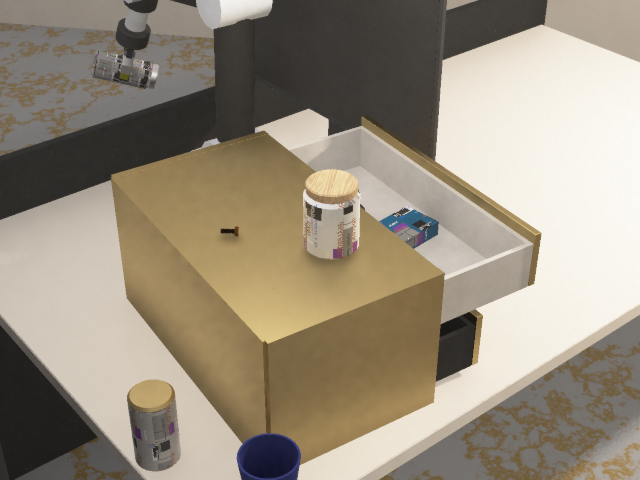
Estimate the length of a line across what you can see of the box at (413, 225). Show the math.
True span ≈ 7.4 cm
Edges: (396, 212), (430, 238)
Span in the image = √((430 - 396)² + (238 - 212)²) = 43 px
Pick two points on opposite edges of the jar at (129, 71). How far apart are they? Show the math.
True span ≈ 14.4 cm
Edges: (93, 63), (156, 77)
Span in the image = √((156 - 93)² + (77 - 63)²) = 65 px
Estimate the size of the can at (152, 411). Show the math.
True span ≈ 13.1 cm
Edges: (149, 380), (158, 470)
Span in the image = √((158 - 149)² + (470 - 380)²) = 90 px
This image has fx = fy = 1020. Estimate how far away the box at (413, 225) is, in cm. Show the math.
Depth = focal length · true span / span in the image = 1020 · 7.4 / 43 = 175.5 cm
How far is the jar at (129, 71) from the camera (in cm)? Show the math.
Depth = focal length · true span / span in the image = 1020 · 14.4 / 65 = 226.0 cm
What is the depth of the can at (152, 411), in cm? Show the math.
Depth = focal length · true span / span in the image = 1020 · 13.1 / 90 = 148.5 cm
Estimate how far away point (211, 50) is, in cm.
433.5
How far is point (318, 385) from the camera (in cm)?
139.5
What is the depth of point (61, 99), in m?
3.944
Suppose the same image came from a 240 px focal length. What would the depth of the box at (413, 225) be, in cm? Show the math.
Depth = focal length · true span / span in the image = 240 · 7.4 / 43 = 41.3 cm
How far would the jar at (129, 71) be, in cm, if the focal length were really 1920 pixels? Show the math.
Depth = focal length · true span / span in the image = 1920 · 14.4 / 65 = 425.4 cm
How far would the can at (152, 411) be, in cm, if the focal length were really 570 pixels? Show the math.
Depth = focal length · true span / span in the image = 570 · 13.1 / 90 = 83.0 cm
